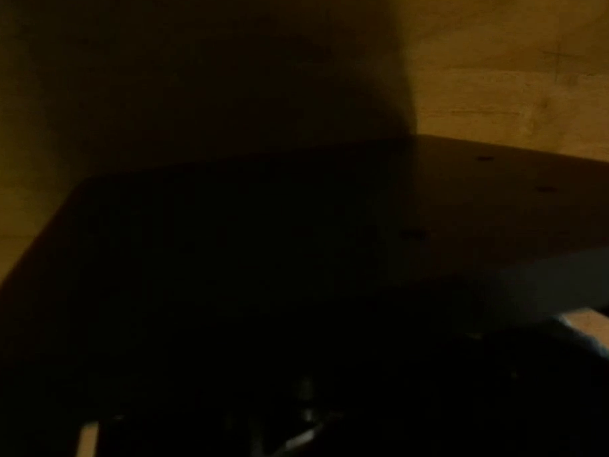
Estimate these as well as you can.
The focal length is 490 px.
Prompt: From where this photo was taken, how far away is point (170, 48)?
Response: Approximately 17 centimetres

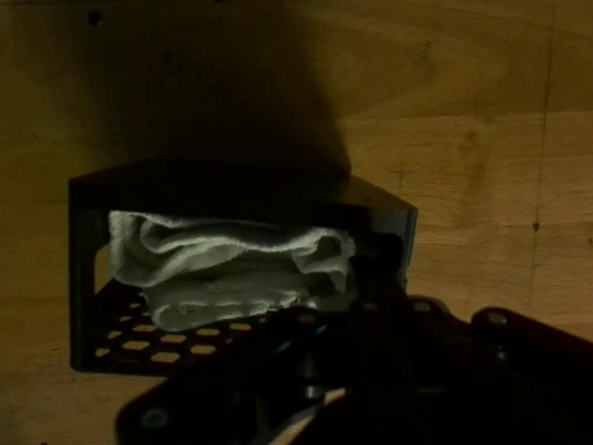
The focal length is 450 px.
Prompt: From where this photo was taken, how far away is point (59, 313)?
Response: Approximately 32 centimetres

